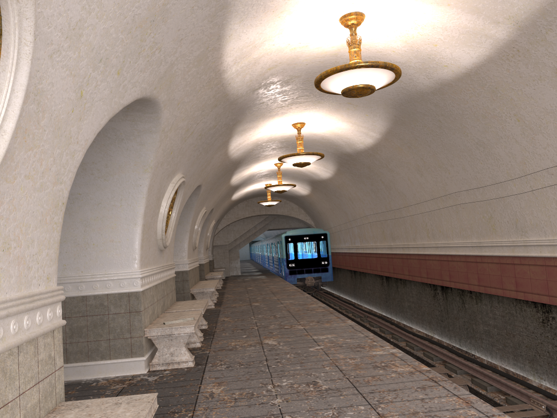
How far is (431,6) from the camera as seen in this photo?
211 inches

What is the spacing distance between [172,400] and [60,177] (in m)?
2.58

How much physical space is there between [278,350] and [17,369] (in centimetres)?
436

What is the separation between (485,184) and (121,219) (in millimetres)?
5847

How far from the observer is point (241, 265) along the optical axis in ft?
135

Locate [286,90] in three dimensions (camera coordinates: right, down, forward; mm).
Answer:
(130, -1956, 7974)

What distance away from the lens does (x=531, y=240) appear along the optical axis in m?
7.17

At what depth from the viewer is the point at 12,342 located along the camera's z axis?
8.02 ft

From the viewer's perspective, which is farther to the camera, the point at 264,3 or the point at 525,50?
the point at 525,50

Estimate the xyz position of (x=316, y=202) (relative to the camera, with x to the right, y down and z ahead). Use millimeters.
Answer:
(1633, -270, 20840)

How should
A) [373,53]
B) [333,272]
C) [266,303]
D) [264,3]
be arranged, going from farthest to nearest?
[333,272] > [266,303] > [373,53] > [264,3]

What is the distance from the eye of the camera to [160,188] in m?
6.52

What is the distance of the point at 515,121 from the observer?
6.52 meters

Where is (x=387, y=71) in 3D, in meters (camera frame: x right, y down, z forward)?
(1.21, -1.52, 5.34)

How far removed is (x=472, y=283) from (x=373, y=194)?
5027mm

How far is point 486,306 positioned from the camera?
29.0 ft

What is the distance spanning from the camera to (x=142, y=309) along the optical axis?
19.2ft

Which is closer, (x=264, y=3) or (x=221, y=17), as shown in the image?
(x=221, y=17)

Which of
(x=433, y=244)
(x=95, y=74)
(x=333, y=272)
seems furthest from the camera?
(x=333, y=272)

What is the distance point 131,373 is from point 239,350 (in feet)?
4.96

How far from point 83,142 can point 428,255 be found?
928 cm

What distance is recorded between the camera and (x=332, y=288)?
23.1 m

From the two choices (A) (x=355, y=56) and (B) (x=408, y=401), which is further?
(A) (x=355, y=56)
